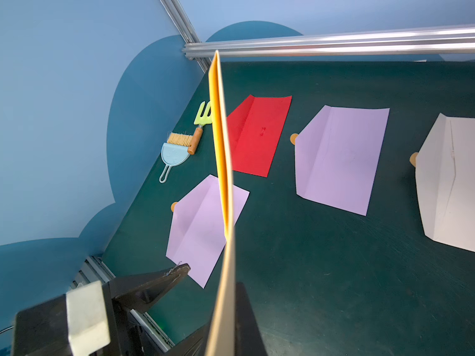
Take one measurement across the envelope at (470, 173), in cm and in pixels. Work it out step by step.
True span ≈ 21.8 cm
Edges: (470, 118), (470, 250)
Span in pixels = 250 − 118 = 132 px
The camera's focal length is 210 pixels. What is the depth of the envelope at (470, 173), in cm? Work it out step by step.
Distance = focal length × true span ÷ span in pixels = 210 × 21.8 ÷ 132 = 34.7 cm
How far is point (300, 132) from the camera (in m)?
0.51
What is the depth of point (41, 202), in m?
0.52
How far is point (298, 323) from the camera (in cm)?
36.2
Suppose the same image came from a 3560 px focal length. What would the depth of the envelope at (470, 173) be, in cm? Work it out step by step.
Distance = focal length × true span ÷ span in pixels = 3560 × 21.8 ÷ 132 = 587.9 cm
